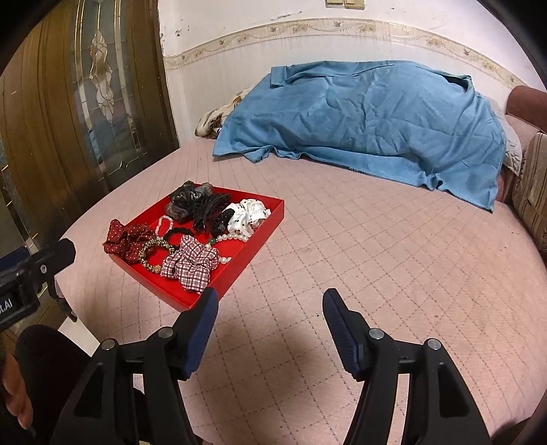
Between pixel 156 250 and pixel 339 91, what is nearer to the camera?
pixel 156 250

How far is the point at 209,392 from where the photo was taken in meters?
0.16

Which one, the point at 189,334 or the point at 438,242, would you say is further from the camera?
the point at 438,242

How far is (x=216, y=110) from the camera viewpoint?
2.776 ft

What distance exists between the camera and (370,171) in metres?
0.51

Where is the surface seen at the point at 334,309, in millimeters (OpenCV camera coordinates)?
(31, 36, 95)

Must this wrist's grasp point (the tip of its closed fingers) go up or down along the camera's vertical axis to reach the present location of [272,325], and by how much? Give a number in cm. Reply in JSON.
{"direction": "down", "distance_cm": 6.0}

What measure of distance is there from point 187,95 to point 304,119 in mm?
944

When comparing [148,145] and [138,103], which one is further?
[148,145]

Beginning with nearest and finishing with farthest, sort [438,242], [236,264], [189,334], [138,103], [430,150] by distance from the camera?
[189,334] < [236,264] < [438,242] < [430,150] < [138,103]

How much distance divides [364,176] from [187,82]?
3.877 ft

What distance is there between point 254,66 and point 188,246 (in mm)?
987

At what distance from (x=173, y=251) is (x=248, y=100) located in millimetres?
703

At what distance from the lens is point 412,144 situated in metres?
0.44

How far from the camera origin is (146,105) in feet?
2.87

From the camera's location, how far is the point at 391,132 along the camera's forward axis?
18.17 inches

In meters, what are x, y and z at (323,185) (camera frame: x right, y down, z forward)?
(0.123, -0.118, 0.462)

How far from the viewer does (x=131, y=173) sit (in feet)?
3.12

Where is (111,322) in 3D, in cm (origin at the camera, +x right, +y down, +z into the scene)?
(-22.2, 12.1, 21.2)

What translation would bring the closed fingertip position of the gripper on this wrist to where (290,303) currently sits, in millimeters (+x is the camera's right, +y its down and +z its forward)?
(23, 42, 108)

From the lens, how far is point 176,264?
0.797ft

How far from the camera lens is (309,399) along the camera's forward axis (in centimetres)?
14.7

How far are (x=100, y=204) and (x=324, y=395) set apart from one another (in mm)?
760

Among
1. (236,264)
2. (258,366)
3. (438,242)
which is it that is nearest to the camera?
(258,366)

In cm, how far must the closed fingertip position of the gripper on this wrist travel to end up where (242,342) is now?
10.7

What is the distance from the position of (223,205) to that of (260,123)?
0.40 m

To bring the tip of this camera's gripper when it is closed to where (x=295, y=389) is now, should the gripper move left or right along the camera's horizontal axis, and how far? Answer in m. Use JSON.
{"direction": "right", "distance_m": 0.022}
